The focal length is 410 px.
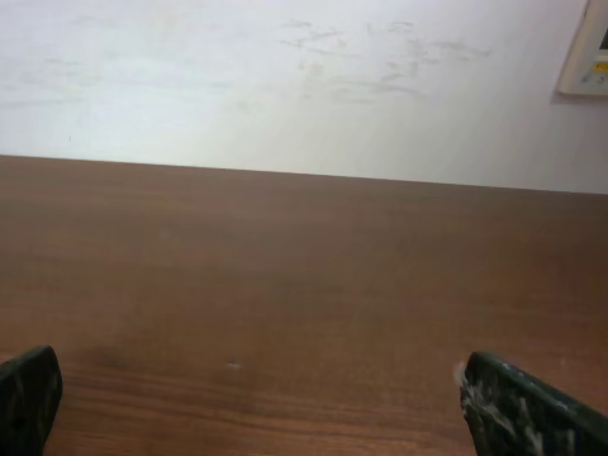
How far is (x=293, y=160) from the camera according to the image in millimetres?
619

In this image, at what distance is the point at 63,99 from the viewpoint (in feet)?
1.86

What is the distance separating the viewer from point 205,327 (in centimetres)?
33.7

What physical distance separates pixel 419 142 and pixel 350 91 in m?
0.13

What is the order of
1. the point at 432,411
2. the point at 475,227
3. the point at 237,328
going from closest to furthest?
the point at 432,411 → the point at 237,328 → the point at 475,227

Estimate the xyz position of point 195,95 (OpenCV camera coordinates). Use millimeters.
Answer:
(-154, -188, 569)

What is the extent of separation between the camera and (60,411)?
257 millimetres

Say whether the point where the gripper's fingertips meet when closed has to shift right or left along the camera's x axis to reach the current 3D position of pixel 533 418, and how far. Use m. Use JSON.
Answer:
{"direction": "right", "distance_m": 0.050}

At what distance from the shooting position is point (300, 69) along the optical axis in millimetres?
555

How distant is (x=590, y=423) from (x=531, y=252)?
0.47 metres

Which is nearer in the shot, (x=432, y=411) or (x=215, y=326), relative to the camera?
(x=432, y=411)

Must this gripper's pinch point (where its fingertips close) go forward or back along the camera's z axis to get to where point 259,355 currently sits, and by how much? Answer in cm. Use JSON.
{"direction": "forward", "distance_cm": 22.4}

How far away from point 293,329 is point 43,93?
1.687 feet

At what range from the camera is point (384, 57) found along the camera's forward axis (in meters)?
0.55

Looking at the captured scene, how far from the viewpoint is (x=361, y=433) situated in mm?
271

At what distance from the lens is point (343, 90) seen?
1.866 feet

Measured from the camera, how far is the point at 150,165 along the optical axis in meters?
0.62

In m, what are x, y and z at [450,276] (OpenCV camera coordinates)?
(0.147, 0.049, 0.433)

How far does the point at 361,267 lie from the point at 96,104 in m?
0.45

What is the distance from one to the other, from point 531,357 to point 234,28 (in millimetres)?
489

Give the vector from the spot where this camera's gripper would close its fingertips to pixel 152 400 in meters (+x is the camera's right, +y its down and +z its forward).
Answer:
(-0.094, 0.084, 0.177)

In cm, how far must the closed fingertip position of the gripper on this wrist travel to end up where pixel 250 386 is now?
21.4

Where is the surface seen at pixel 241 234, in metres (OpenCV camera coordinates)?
(-0.073, 0.008, 0.468)

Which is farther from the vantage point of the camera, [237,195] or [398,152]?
[398,152]

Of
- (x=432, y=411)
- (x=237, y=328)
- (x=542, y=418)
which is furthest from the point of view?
(x=237, y=328)

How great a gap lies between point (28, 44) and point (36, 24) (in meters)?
0.03

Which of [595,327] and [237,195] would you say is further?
[237,195]
